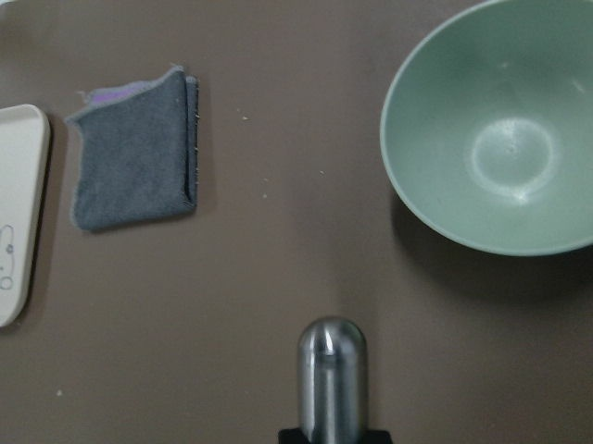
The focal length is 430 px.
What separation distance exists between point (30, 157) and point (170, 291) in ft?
0.745

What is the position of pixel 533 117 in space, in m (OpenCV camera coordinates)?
(0.138, -0.061, 0.250)

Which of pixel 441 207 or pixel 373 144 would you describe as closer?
pixel 441 207

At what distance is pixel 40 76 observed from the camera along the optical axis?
0.447m

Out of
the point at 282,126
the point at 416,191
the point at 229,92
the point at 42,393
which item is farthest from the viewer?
the point at 42,393

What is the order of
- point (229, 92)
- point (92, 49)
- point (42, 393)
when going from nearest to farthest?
point (229, 92) → point (42, 393) → point (92, 49)

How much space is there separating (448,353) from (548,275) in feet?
0.234

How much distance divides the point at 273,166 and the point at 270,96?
0.057 m

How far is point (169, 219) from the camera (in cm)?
34.9

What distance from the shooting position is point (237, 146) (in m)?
0.336

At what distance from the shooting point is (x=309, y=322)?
28.8 centimetres

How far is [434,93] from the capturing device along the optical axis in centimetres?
24.9

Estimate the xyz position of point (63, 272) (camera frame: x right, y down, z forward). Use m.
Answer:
(-0.211, 0.047, 0.386)

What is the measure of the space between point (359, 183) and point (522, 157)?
98 mm

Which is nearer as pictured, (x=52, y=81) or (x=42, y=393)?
(x=42, y=393)

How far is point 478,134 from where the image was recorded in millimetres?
260

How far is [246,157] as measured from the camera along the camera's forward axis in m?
0.330

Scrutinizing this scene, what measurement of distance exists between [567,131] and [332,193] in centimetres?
14.4

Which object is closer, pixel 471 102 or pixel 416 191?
pixel 416 191

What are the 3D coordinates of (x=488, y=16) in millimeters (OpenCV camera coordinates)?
(101, -109, 226)

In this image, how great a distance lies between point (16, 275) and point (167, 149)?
205 millimetres

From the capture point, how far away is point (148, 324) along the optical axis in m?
0.339

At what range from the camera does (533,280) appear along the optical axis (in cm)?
24.1
